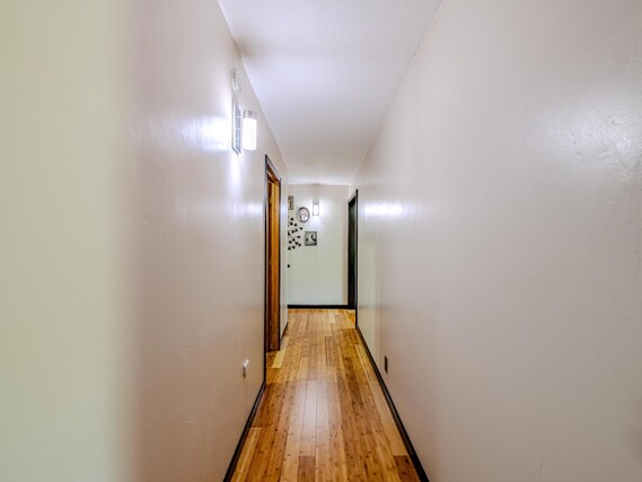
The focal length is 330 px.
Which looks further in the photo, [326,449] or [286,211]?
[286,211]

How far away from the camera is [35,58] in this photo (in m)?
0.59

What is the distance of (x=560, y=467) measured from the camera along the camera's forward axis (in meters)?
0.77

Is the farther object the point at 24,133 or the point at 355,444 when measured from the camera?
the point at 355,444

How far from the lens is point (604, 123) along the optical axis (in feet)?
2.15

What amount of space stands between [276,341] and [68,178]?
368 cm

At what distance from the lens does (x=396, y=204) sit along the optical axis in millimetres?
2509

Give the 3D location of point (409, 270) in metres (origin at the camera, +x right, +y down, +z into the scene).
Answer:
(0.57, 0.19, 2.14)

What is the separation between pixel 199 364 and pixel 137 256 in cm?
67

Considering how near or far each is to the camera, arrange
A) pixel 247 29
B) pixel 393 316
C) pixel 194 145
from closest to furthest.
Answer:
pixel 194 145, pixel 247 29, pixel 393 316

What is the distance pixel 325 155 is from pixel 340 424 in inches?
129

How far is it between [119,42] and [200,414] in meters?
1.34

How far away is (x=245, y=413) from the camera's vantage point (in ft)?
7.28

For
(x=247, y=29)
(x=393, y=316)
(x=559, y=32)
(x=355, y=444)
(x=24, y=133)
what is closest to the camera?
(x=24, y=133)

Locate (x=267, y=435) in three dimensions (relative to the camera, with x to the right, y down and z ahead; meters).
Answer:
(-0.36, 1.33, 2.26)

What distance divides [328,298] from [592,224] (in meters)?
6.14

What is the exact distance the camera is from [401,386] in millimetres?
2350

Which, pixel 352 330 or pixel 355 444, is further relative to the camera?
pixel 352 330

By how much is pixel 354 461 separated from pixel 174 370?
1421mm

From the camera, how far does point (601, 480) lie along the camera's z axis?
2.17ft

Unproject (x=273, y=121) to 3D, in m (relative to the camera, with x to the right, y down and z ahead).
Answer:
(-0.47, -1.18, 3.26)

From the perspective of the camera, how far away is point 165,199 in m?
1.08

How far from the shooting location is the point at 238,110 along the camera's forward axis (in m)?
2.01
